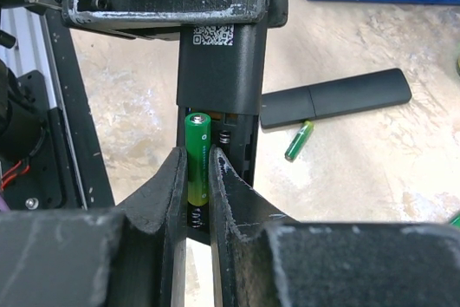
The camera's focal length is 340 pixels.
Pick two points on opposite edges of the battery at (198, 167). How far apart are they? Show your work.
Real size: about 4.0 cm
Edges: (198, 113), (198, 205)
Size in pixels = 205 - 113 = 92 px
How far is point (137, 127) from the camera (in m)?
0.399
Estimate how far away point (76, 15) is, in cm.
14.1
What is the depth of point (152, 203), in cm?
8.5
